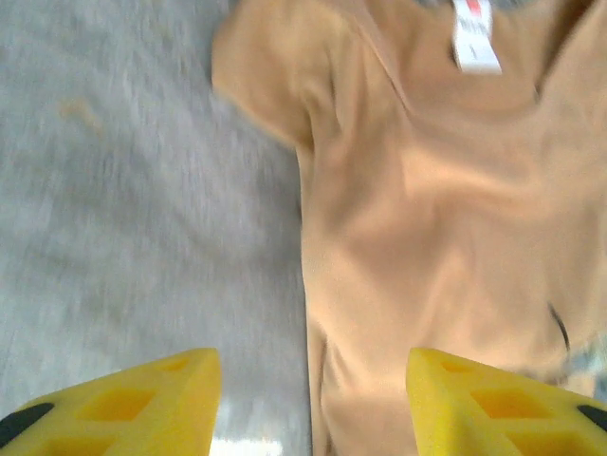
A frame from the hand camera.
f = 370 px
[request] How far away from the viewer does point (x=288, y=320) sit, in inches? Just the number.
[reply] 6.6
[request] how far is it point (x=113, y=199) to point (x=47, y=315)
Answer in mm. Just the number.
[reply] 45
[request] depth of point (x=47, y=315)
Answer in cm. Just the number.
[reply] 12.4
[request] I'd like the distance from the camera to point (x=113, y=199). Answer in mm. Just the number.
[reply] 127
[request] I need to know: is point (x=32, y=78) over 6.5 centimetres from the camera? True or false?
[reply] true
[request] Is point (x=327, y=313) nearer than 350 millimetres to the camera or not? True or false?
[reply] true
